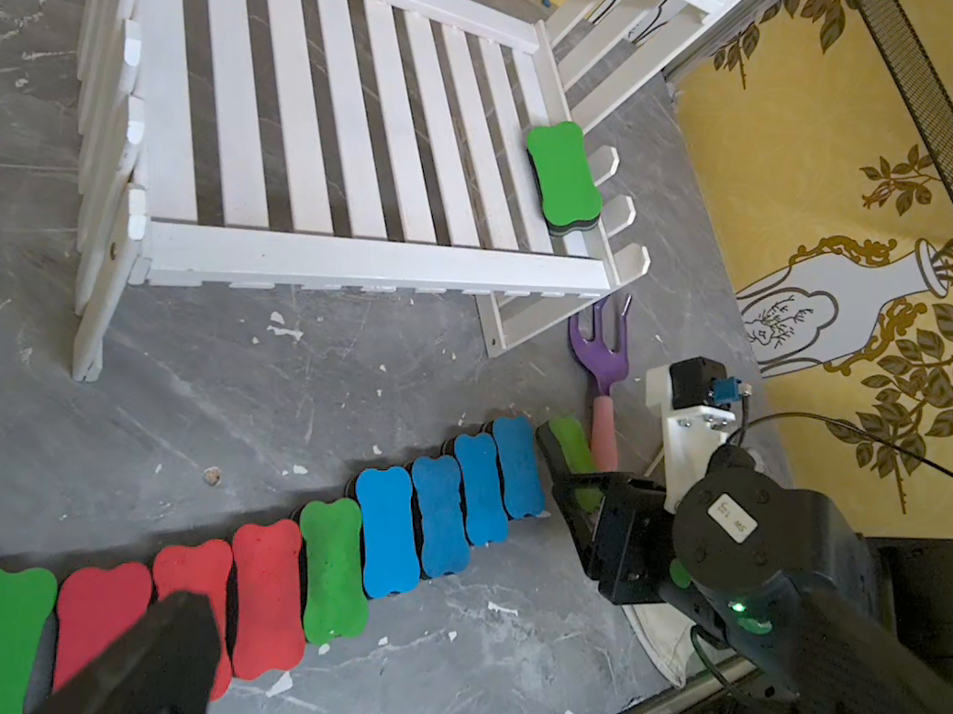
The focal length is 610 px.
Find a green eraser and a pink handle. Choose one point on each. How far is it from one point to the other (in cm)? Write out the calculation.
Green eraser: at (572, 202), depth ≈ 40.9 cm
Pink handle: at (603, 439), depth ≈ 53.6 cm
Offset in the image plane ≈ 18.4 cm
Depth offset = 53.6 - 40.9 = 12.7 cm
Total distance = √(offset in the image plane² + depth offset²) = √(18.4² + 12.7²) = 22.4 cm
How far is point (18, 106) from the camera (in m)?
0.368
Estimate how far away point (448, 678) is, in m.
0.393
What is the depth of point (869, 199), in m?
0.753
